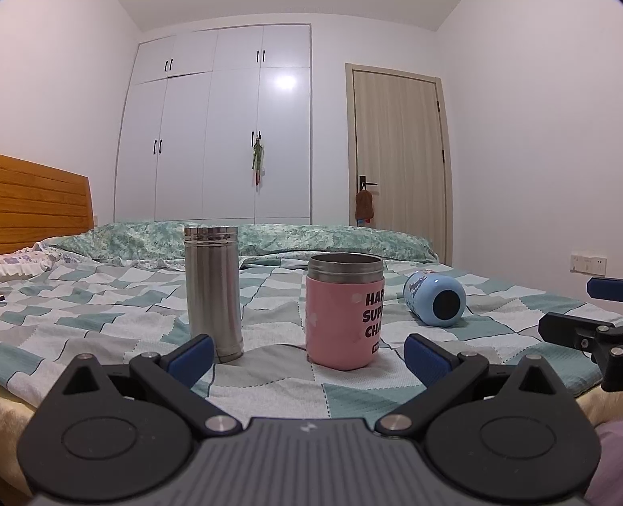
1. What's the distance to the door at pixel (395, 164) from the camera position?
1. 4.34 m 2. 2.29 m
2. 2.29 m
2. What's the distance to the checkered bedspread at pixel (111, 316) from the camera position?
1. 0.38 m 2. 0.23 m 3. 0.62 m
1. 0.38 m
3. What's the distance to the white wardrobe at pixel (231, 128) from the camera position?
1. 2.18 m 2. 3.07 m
1. 2.18 m
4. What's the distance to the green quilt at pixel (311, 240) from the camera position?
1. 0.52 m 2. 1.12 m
2. 1.12 m
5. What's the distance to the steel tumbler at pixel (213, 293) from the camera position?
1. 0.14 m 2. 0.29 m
2. 0.29 m
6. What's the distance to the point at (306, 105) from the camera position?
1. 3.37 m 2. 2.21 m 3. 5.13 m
2. 2.21 m
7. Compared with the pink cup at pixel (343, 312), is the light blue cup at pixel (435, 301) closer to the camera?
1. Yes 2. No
2. No
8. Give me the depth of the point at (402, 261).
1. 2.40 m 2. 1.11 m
2. 1.11 m
